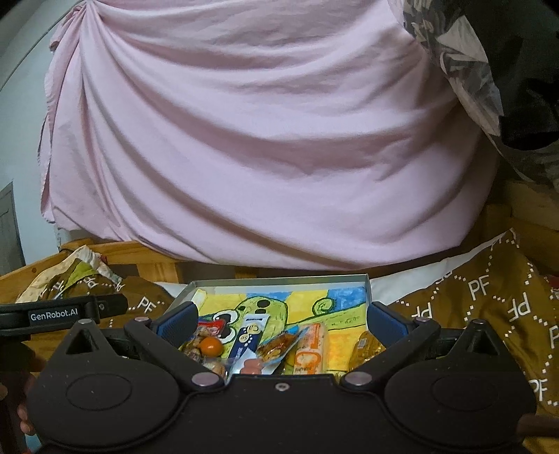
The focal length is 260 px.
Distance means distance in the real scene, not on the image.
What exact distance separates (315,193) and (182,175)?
0.828ft

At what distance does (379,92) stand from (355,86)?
4.9 centimetres

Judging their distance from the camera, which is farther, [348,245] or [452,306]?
[348,245]

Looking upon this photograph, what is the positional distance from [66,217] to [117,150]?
10.23 inches

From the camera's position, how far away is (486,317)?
24.2 centimetres

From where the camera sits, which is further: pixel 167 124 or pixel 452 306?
pixel 167 124

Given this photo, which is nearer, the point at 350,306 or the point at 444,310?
the point at 444,310

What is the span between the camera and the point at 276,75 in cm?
44.4

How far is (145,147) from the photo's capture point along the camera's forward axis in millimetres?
460

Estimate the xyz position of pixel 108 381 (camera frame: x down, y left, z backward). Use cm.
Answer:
(3.4, 4.2, -4.6)

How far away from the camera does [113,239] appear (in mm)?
603

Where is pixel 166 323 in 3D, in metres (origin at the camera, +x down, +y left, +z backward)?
(0.034, 0.048, -0.097)

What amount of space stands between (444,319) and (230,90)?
1.822ft

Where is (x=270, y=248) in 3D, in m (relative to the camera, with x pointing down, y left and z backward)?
(0.013, 0.021, -0.462)

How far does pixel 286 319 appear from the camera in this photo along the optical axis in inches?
15.99

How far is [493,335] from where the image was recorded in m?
0.066

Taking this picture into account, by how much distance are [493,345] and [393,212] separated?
1.296ft

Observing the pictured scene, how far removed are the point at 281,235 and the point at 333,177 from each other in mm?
146

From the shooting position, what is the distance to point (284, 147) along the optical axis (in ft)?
1.462

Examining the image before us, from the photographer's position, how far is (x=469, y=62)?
218mm

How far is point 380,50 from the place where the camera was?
394mm
